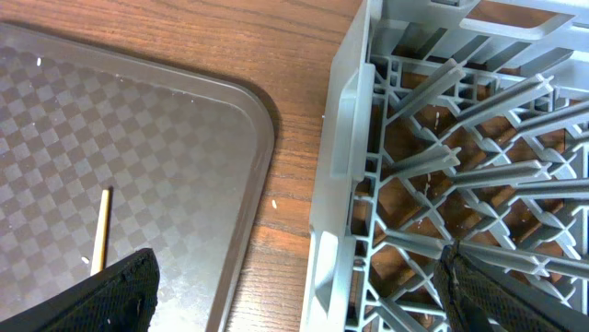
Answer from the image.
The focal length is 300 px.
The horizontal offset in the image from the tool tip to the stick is 15.3 centimeters to the left.
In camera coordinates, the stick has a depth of 24.2 centimeters.
